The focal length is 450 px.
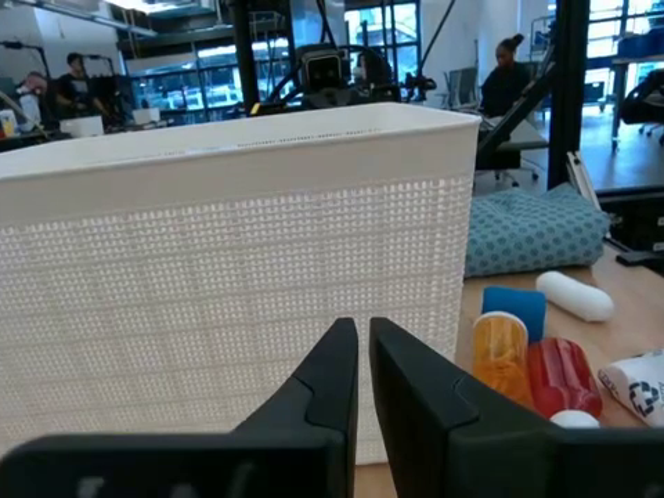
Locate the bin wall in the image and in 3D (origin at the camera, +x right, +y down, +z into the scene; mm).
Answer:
(176, 277), at (-83, 15, 235)

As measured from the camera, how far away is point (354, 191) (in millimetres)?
221

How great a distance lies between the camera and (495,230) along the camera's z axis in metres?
0.56

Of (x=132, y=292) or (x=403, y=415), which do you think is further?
(x=132, y=292)

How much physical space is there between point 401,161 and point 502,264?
37.7 centimetres

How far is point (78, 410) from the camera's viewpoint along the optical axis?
0.881 ft

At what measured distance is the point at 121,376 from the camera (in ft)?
0.85

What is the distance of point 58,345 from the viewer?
248mm

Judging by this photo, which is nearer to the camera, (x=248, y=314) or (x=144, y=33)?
(x=248, y=314)

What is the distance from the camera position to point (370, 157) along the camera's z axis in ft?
0.70

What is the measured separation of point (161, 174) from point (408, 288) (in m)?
0.14

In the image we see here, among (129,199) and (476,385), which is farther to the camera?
(129,199)

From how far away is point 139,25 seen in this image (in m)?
4.96

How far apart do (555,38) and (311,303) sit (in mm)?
638

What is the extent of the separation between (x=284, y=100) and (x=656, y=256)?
506 mm

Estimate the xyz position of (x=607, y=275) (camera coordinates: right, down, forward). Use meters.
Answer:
(0.323, 0.032, 0.532)

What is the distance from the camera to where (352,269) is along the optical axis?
239mm

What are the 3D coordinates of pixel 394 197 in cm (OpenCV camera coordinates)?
(3.1, -2.6, 22.4)
